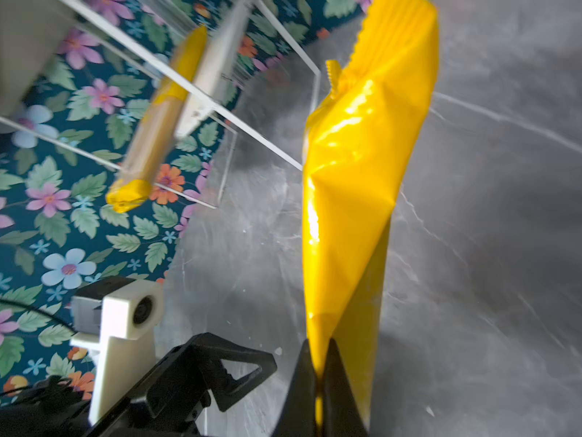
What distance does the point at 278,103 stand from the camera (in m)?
0.537

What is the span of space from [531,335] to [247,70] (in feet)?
2.747

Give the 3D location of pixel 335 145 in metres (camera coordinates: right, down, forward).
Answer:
(0.013, -0.020, 0.068)

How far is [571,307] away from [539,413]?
0.063 metres

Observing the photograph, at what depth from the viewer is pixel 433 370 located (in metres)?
0.181

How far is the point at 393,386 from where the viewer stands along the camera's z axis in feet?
0.652

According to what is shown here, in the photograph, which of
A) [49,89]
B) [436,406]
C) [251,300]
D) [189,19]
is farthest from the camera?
[189,19]

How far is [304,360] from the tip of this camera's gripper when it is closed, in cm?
1.9

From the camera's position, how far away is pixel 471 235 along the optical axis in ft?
0.618

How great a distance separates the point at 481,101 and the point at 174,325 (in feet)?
2.033

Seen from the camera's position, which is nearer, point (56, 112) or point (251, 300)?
point (251, 300)

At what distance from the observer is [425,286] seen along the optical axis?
203 mm

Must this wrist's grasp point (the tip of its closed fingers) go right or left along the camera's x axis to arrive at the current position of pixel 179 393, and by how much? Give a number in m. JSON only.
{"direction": "left", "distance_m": 0.100}

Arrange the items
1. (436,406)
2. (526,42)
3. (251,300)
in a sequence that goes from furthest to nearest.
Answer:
(251,300), (526,42), (436,406)

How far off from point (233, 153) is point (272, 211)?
277 millimetres

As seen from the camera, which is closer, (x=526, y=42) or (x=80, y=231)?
(x=526, y=42)

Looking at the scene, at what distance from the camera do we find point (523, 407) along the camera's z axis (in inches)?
5.50

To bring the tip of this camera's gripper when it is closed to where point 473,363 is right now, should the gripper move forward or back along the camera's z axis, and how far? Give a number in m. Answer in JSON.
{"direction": "forward", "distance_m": 0.069}

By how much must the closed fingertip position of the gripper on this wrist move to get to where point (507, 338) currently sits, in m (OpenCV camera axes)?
(0.139, 0.030, 0.059)

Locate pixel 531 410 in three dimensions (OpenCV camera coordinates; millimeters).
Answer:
(147, 111, 137)

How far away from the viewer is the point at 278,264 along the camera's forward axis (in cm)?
35.7

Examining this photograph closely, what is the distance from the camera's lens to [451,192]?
210 millimetres

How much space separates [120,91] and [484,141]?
0.777 m

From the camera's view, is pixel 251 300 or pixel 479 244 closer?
pixel 479 244

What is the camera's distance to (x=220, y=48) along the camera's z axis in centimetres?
33.4

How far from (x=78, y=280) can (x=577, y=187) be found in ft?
2.873

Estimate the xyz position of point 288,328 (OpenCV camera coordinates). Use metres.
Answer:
(-0.001, 0.126, 0.304)
